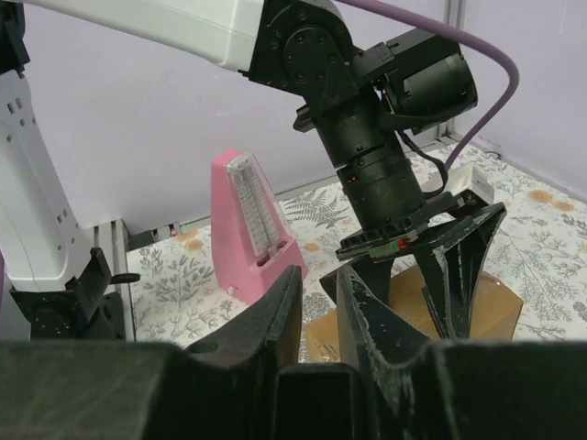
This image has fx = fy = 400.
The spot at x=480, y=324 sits 32.0 centimetres from the camera.
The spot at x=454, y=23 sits 77.3 centimetres from the camera.
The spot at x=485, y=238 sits 28.5 centimetres from the camera.
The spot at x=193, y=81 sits 67.8 centimetres from the camera.
